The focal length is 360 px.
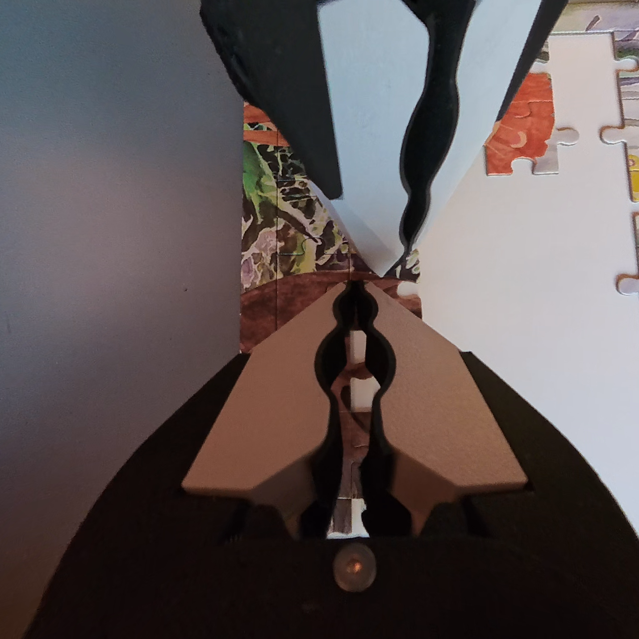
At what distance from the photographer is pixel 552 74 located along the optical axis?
15.3cm

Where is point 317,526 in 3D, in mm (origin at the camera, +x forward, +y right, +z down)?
(147, 0, 84)

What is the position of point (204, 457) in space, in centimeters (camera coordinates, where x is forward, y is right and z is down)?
(7.3, -2.2, 2.7)

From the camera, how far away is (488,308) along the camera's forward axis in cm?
14.7

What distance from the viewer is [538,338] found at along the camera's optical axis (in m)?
0.143

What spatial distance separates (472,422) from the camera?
0.073m

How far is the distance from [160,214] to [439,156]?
0.417 feet

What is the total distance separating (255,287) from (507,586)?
137mm

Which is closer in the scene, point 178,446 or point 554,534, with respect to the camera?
point 554,534

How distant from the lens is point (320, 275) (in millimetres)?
159

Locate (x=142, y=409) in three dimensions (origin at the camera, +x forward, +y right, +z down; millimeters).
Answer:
(163, -74, 38)

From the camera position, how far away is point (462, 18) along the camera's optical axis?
0.242 feet

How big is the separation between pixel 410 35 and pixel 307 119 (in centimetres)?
2.6

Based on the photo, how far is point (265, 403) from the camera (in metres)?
0.083

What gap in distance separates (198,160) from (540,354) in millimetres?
174

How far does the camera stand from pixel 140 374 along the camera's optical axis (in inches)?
6.50

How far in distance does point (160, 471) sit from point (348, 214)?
0.244 ft

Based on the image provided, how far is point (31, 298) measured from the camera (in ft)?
0.575
